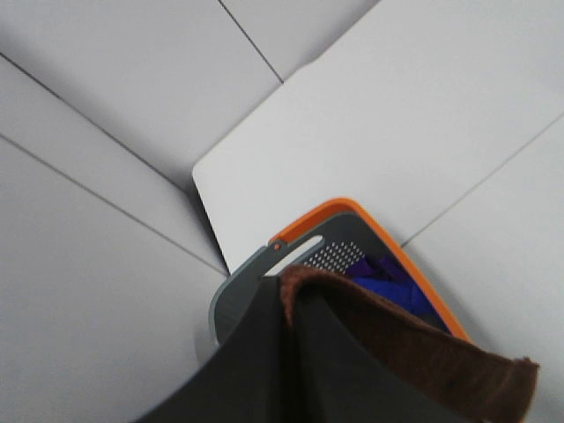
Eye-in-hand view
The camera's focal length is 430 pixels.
(1) Give a pixel on the grey basket, and its distance along the optical axis in inches.
Solution: (235, 300), 27.5 inches
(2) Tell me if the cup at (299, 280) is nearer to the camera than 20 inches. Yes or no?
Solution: no cup in view
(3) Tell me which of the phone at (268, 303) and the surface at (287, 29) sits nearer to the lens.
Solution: no phone in view
(4) what is distance of the surface at (16, 289) to the camera
[inches]
Solution: 17.6 inches
